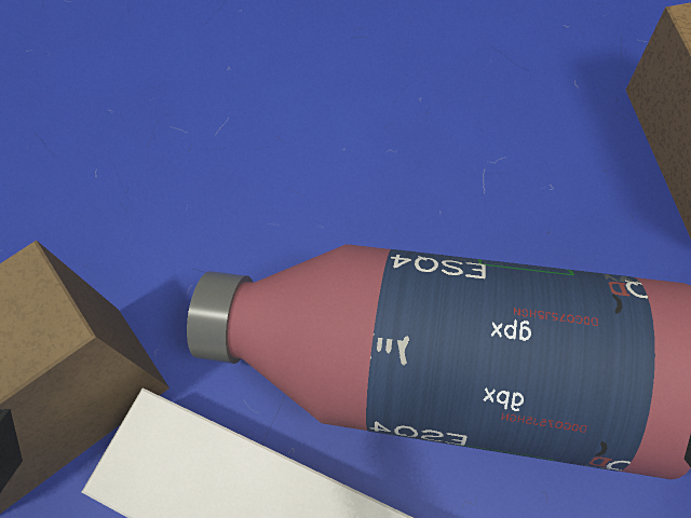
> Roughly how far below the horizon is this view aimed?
64°
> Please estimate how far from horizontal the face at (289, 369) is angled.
55°
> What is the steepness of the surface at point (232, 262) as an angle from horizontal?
0°
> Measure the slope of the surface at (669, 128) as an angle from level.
90°
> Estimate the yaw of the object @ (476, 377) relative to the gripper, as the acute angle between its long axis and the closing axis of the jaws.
10°
